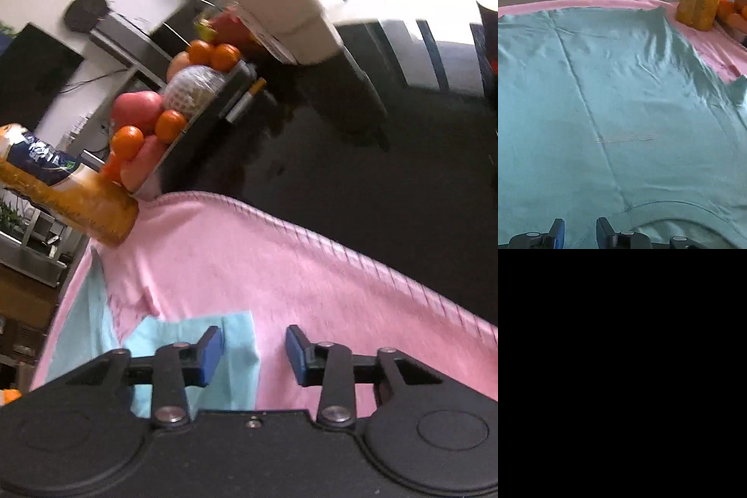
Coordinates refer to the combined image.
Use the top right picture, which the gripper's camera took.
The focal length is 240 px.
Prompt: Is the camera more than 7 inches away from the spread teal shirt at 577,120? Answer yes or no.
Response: yes

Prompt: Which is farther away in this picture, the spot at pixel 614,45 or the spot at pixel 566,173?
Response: The farther one is the spot at pixel 614,45.

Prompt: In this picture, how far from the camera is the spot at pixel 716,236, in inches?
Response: It's 7.0 inches away.

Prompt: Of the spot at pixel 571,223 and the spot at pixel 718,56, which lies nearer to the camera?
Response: The spot at pixel 571,223 is closest.

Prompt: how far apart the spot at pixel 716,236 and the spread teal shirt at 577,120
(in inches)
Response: Around 6.8 inches.

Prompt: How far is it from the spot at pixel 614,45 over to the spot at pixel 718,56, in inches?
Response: I get 7.7 inches.

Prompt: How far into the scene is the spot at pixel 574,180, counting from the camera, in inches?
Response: Estimated at 7.6 inches.

